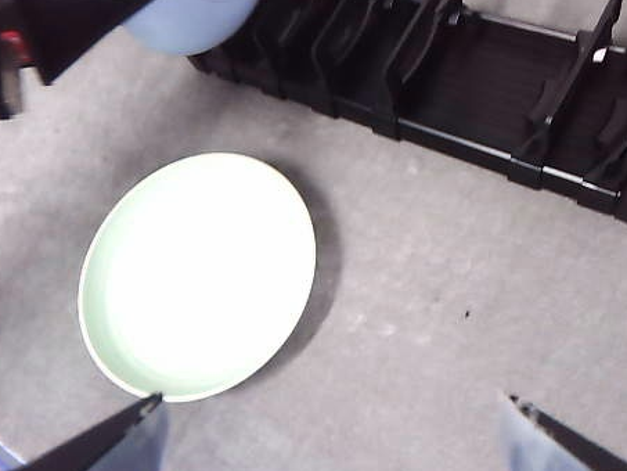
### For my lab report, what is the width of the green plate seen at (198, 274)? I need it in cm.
19.8 cm

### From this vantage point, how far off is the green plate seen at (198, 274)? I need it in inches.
19.7 in or so.

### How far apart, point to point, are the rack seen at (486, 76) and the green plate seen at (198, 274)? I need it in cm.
It's about 26.9 cm.

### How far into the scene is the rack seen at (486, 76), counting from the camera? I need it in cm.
The depth is 46.9 cm.

